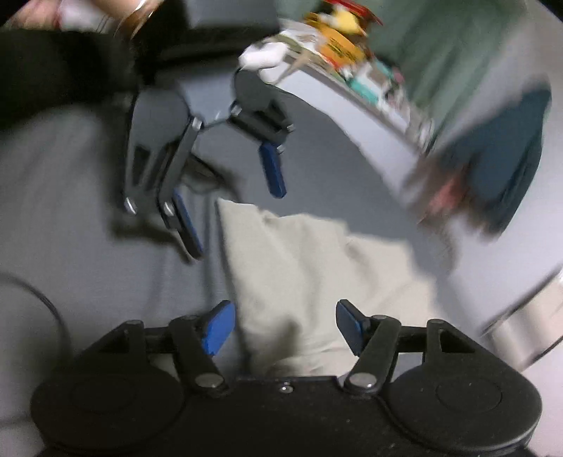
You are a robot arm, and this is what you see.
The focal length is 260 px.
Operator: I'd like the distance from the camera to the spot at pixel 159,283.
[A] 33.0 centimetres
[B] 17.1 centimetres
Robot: [B]
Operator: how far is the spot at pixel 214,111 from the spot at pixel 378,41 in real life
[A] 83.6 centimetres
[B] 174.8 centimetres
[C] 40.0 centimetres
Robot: [B]
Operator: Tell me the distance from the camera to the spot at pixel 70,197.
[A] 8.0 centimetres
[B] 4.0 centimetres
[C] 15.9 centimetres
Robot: [C]
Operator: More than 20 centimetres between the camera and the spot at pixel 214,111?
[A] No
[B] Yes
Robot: [A]
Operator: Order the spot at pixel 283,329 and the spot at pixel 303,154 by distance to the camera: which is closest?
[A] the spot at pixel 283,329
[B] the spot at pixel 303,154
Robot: [A]
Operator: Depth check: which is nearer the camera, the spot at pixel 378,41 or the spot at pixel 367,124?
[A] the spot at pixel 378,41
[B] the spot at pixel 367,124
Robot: [B]
